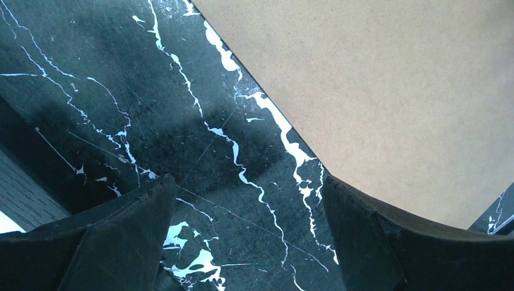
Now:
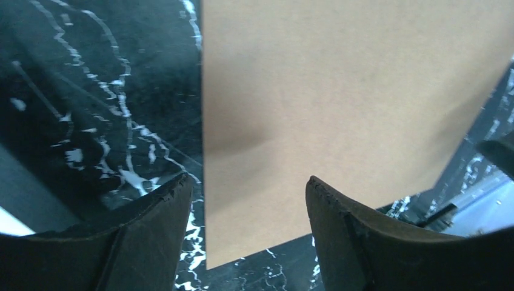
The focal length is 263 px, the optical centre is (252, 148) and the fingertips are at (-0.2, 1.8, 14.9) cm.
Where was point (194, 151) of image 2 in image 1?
[201, 189]
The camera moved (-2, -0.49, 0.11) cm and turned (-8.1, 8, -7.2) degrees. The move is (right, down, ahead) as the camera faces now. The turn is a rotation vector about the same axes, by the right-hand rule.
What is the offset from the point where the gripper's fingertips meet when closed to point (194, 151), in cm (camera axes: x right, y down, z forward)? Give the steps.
Same point in image 1: (201, 189)
Lens distortion: small
Without the rotation = (201, 189) rotated by (8.1, -8, 7.2) degrees = (160, 143)
Parallax in x = 160 - 194 = -34 px
Pixels from centre = 160 - 252 = -92 px
Depth = (focal length * move right - pixels from centre * move ahead) / parallax = (263 * (-2) - (-92) * 0.11) / (-34) = (-526 - (-10.12)) / (-34) = -515.88 / (-34) = 15.2 cm
Right of the camera = (x - centre x) * depth / focal length = (194 - 252) * 15.2 / 263 = -3.4 cm
Down from the camera = (y - centre y) * depth / focal length = (151 - 148) * 15.2 / 263 = 0.2 cm
From the fingertips = (right, down, depth) - fingertips = (-3.4, 0.2, 15.2) - (-0.2, 1.8, 14.9) = (-3.2, -1.6, 0.3) cm
Is that point where the fingertips would close? maybe
